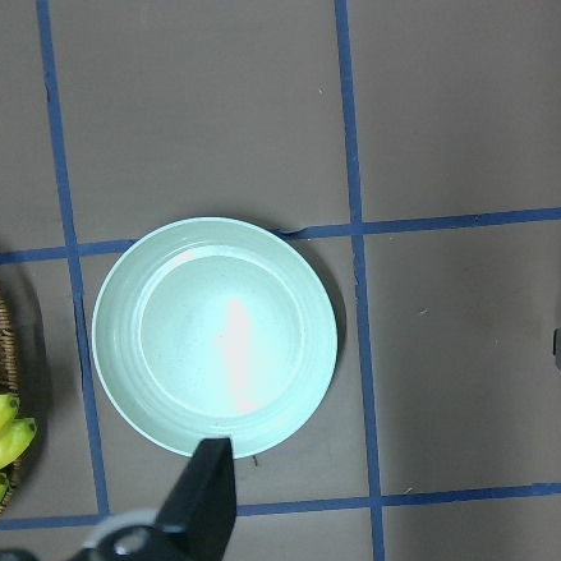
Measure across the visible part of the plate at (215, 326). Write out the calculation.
Physical span ~ 19.7 cm
Edge pixels: (92, 330), (337, 342)
Span in pixels = sqrt((337 - 92)**2 + (342 - 330)**2) = 245 px
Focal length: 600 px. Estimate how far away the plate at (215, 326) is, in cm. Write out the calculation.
Depth = focal length * physical span / span in pixels = 600 * 19.7 / 245 = 48.2 cm
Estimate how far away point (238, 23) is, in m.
0.476
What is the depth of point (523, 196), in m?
0.491
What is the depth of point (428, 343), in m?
0.505
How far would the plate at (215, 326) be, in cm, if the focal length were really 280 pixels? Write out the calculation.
Depth = focal length * physical span / span in pixels = 280 * 19.7 / 245 = 22.5 cm
